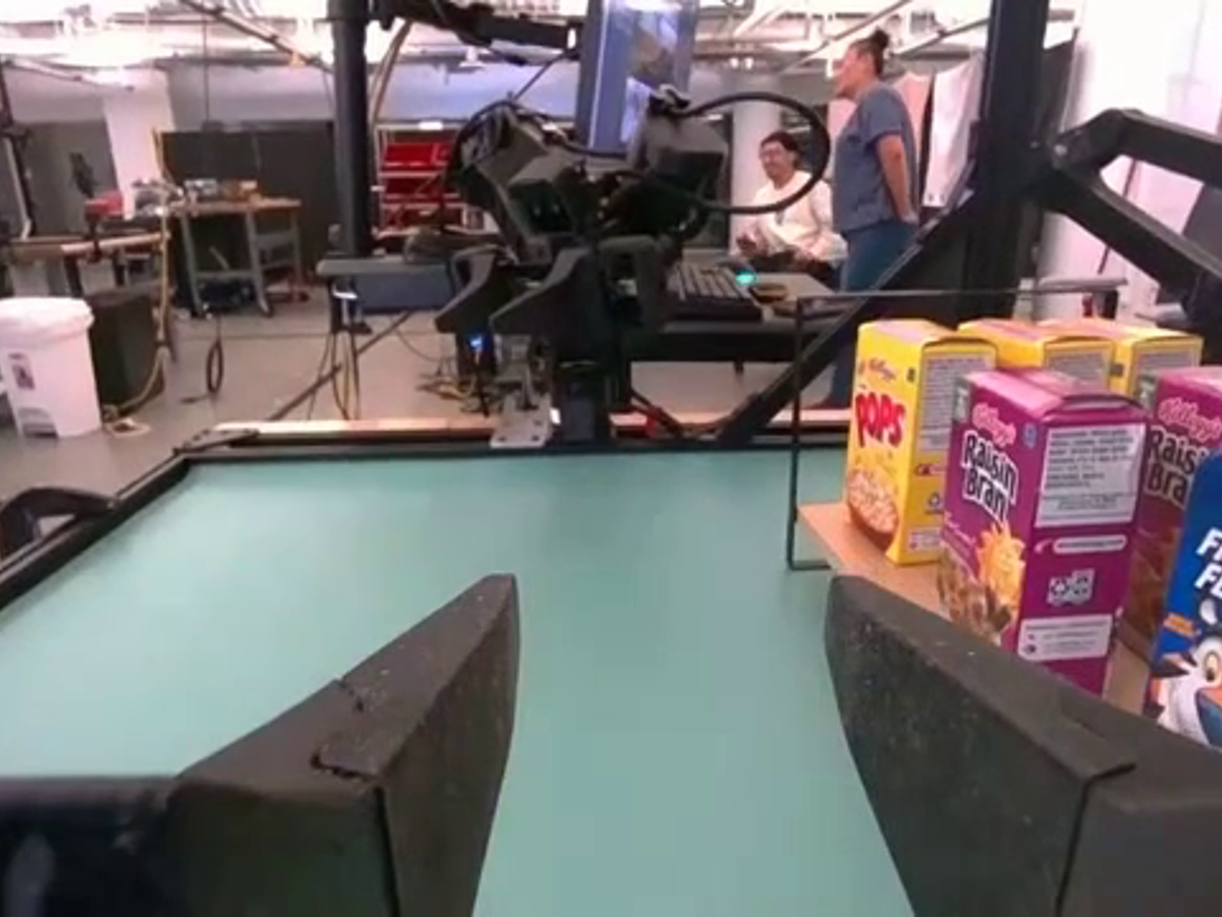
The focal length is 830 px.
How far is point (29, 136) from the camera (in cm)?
440.4
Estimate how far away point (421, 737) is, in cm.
6.6
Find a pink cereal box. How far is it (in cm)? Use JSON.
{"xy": [1042, 469], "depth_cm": 29.4}
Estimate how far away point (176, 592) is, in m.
0.54
